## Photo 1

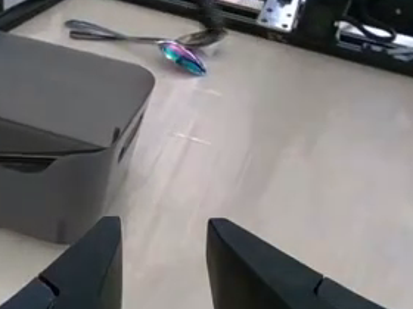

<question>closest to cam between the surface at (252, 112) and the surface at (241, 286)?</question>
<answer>surface at (241, 286)</answer>
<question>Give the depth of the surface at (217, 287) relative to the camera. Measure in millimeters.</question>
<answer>98</answer>
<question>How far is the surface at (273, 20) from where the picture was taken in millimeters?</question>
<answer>724</answer>
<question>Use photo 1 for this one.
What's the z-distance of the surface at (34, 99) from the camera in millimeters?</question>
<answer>392</answer>
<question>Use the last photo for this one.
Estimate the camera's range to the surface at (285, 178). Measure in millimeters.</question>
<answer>443</answer>
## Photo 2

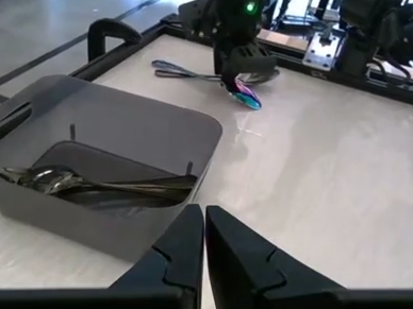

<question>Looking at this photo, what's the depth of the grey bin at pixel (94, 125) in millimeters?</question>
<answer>373</answer>
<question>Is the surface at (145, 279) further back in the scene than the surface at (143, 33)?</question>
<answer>No</answer>
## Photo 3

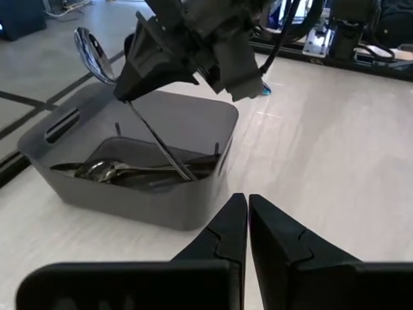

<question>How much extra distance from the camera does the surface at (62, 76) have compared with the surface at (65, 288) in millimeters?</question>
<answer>2134</answer>
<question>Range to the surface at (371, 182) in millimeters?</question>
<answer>349</answer>
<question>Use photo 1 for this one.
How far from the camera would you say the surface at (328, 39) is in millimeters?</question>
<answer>702</answer>
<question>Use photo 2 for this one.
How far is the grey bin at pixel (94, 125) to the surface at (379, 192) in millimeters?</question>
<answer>340</answer>
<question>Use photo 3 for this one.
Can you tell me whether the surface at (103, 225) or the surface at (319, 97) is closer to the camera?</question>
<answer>surface at (103, 225)</answer>
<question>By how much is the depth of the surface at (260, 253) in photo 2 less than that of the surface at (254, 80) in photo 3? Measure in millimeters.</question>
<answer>159</answer>
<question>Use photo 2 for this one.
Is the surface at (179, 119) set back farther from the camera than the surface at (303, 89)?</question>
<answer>No</answer>
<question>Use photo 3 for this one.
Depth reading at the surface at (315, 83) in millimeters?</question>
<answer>547</answer>
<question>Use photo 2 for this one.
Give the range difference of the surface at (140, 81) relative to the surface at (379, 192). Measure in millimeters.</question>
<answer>118</answer>
